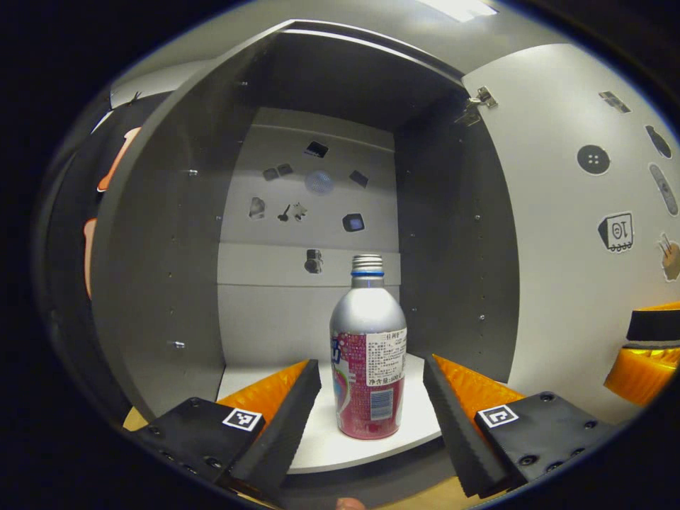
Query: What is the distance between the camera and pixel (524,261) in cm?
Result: 19.5cm.
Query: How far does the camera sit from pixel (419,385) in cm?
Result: 26.2cm.
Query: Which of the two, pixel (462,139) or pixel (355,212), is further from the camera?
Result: Pixel (355,212).
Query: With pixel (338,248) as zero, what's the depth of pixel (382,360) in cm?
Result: -27.8cm.
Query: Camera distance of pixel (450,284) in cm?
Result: 32.2cm.
